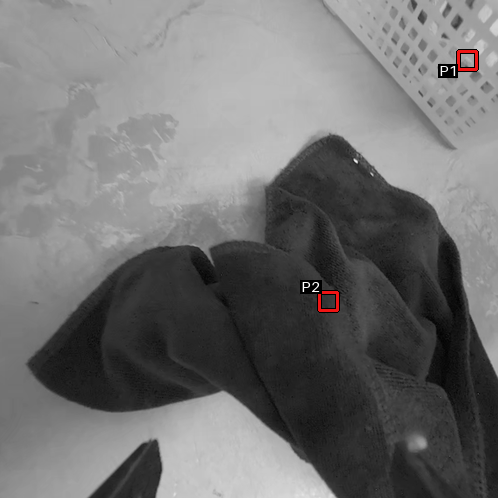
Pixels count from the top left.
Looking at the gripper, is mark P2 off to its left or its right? right
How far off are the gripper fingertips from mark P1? 24.4 cm
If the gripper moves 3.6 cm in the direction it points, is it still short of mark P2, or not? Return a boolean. true
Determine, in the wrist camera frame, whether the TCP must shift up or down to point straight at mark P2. up
